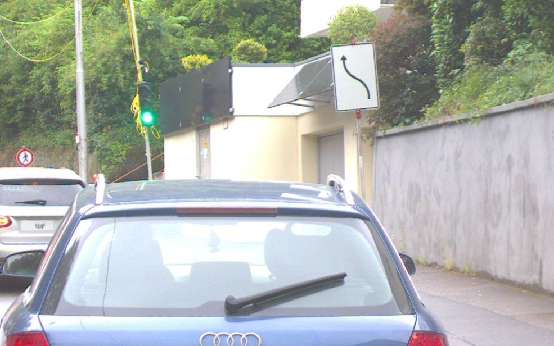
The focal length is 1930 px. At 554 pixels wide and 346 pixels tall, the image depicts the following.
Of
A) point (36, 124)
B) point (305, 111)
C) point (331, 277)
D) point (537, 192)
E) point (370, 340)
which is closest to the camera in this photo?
point (370, 340)

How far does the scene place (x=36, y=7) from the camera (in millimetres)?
54990

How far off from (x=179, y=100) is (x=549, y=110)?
29156 millimetres

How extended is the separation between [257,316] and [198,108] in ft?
113

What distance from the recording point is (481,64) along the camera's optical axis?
83.0ft

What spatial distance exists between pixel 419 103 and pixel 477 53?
6.67 ft

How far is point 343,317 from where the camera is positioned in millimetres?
6090

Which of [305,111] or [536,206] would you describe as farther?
[305,111]

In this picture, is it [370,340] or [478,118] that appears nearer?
[370,340]

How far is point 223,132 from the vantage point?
39.2 m

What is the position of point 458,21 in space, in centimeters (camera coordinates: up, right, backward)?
(203, 245, -2601)

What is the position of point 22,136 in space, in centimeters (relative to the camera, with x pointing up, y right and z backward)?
(103, -721, -5468)

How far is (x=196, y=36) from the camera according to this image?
48070 millimetres

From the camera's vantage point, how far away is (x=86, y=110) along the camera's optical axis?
162 ft

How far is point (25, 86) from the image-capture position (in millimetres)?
52847

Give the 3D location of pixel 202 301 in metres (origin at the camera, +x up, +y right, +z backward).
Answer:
(-0.41, -0.24, -6.13)

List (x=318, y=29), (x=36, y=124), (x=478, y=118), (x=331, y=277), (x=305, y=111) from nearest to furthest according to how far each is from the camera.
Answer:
(x=331, y=277)
(x=478, y=118)
(x=305, y=111)
(x=318, y=29)
(x=36, y=124)

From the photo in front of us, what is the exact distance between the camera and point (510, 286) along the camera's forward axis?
19806 millimetres

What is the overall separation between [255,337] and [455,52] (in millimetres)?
20534

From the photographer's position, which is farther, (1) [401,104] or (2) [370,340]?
(1) [401,104]

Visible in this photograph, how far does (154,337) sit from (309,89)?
31.5 metres

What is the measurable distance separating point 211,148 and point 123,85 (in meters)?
8.30

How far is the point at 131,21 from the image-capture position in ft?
160
